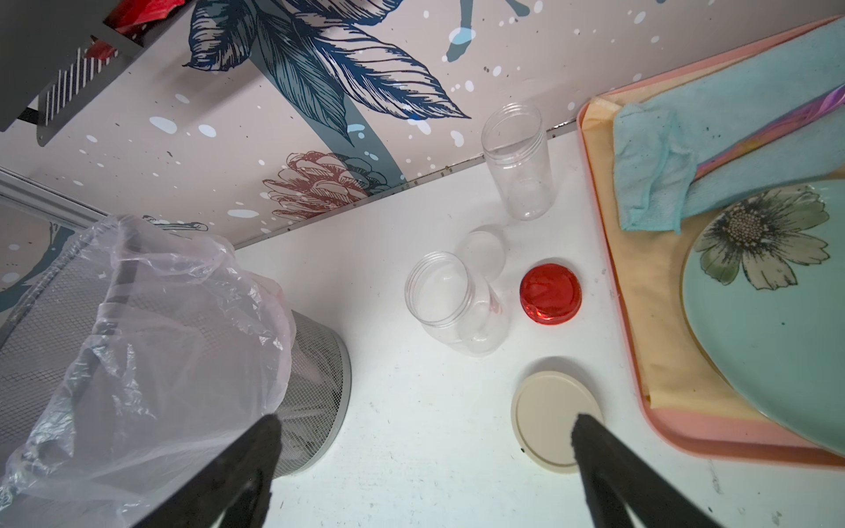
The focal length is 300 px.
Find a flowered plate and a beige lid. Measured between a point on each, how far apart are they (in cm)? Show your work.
Flowered plate: pixel (764, 268), depth ≈ 25.1 cm
Beige lid: pixel (550, 400), depth ≈ 28.3 cm
Offset in the image plane ≈ 20.6 cm
Depth offset = 28.3 − 25.1 = 3.2 cm
Distance = √(offset in the image plane² + depth offset²) = √(20.6² + 3.2²) = 20.8 cm
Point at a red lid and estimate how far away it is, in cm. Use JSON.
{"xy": [550, 288], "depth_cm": 32.4}
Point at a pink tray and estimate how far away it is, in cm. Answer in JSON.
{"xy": [705, 435], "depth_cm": 23.5}
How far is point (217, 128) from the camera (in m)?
0.466
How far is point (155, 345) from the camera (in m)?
0.195
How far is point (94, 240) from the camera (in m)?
0.283
